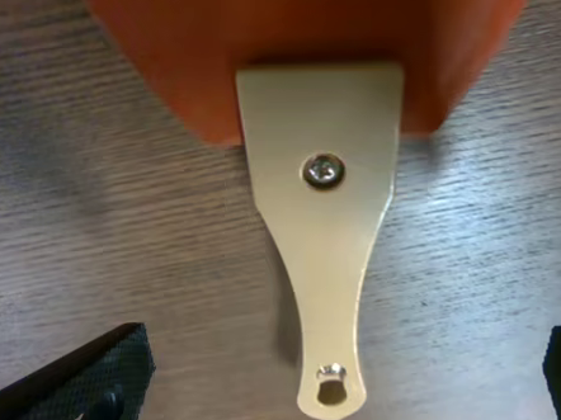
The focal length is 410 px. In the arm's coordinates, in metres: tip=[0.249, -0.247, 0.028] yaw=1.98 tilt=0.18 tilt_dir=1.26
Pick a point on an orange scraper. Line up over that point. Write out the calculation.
Orange scraper: at (305, 61)
Spot straight below the gripper: (332, 281)
Offset right in the picture ≈ -0.005 m
Offset up in the picture ≈ 0.059 m
Picture right, in the arm's axes = (cos(yaw), sin(yaw)) = (cos(1.98), sin(1.98)) = (-0.398, 0.917)
Picture up, in the arm's axes = (-sin(yaw), cos(yaw)) = (-0.917, -0.398)
Move = offset right · picture right + offset up · picture up = -0.005 · (-0.398, 0.917) + 0.059 · (-0.917, -0.398) = (-0.052, -0.028) m
Goal = tip + move = (0.249, -0.247) + (-0.052, -0.028) = (0.197, -0.275) m
Length of the move = √((-0.052)² + (-0.028)²) = 0.059 m
Lined up before moving (within 0.02 m)? 0.059 ≥ 0.02, so no
